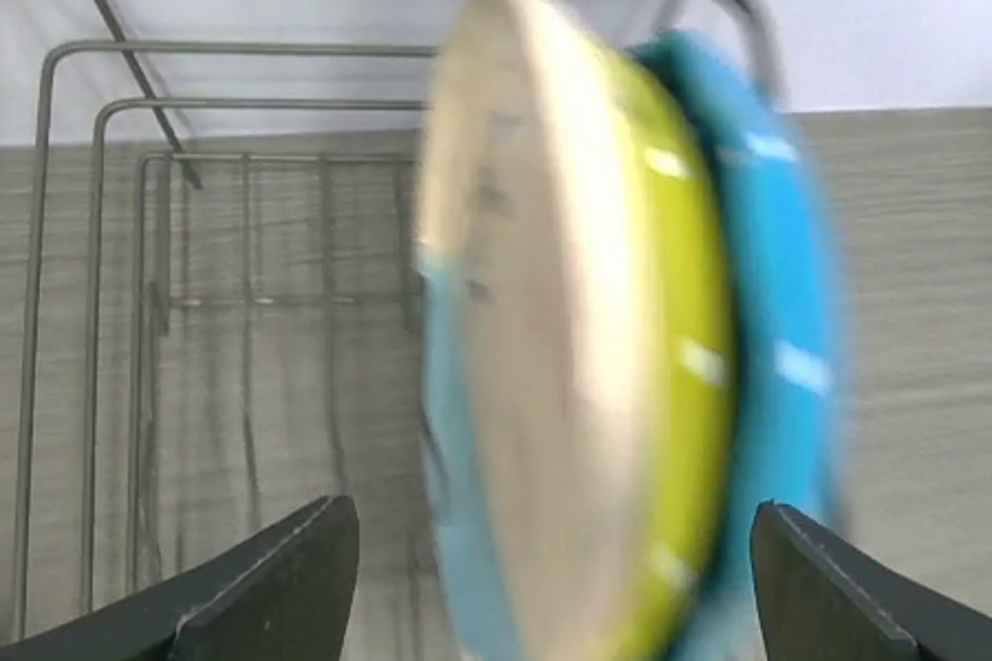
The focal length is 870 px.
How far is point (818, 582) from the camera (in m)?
0.112
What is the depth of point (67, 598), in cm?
32.5
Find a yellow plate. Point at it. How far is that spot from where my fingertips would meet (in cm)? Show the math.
Where the fingertips would meet: pixel (549, 521), depth ≈ 14.9 cm
Yellow plate: pixel (686, 236), depth ≈ 18.4 cm
Forward = object depth − fingertip depth = 18.4 − 14.9 = 3.5 cm
Right of the fingertips ≈ 2.9 cm
Down from the fingertips ≈ -5.6 cm
Total distance = √(forward² + right² + down²) = √(3.5² + 2.9² + (-5.6)²) = 7.2 cm
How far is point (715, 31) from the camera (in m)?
0.334
